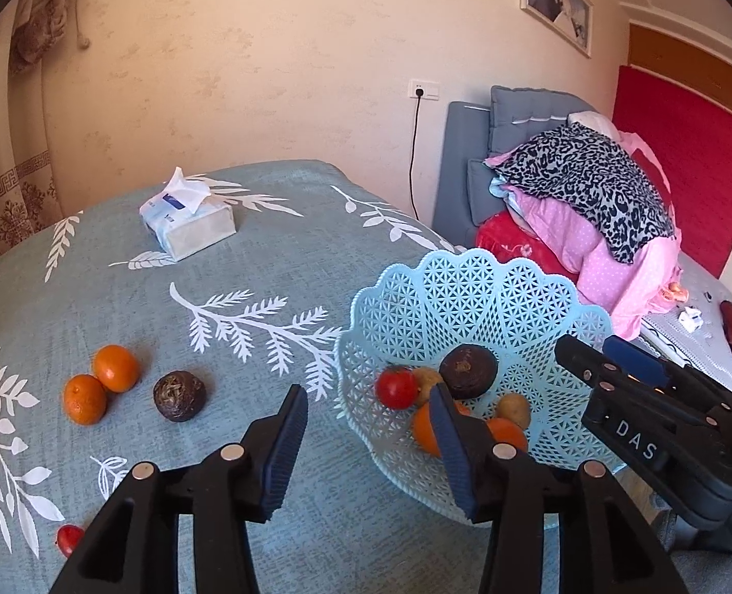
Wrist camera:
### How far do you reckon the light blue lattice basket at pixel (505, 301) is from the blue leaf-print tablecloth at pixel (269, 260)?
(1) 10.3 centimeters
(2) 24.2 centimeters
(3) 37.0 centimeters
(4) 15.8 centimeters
2

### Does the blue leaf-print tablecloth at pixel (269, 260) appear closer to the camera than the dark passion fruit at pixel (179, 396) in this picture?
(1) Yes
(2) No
2

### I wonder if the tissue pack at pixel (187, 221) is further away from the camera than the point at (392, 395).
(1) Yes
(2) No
1

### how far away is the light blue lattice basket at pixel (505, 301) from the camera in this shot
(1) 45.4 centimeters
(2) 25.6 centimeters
2

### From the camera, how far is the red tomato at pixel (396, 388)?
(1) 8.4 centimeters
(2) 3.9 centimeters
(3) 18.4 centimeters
3

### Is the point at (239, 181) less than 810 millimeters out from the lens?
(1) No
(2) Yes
2

